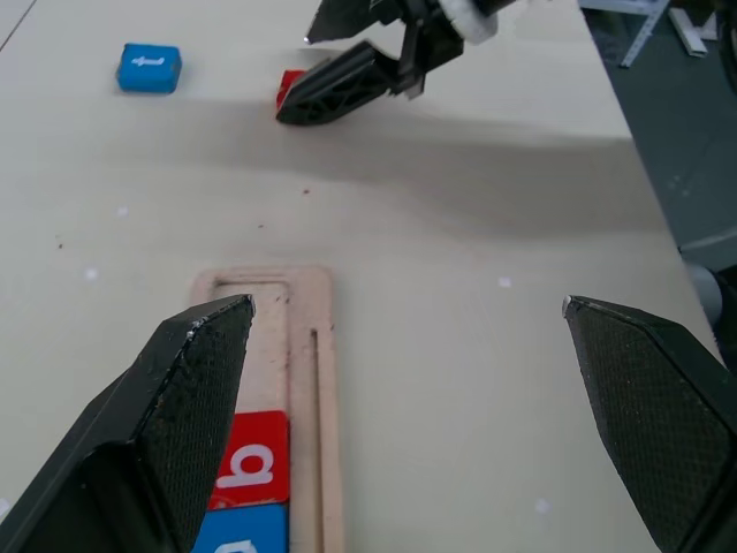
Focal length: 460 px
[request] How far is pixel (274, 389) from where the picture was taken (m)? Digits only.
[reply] 0.18
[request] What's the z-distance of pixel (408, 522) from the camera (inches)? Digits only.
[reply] 6
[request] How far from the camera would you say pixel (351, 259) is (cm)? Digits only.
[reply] 21
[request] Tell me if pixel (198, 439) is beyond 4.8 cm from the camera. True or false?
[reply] true
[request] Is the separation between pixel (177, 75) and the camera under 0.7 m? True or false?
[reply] true
